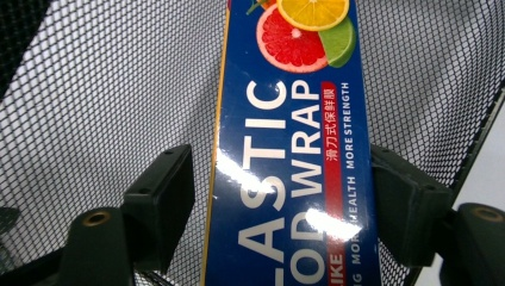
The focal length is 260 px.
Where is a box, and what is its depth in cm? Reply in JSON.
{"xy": [292, 230], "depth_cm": 7.8}
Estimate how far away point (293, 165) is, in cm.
8.3
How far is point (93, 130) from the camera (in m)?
0.240
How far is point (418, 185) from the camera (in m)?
0.071
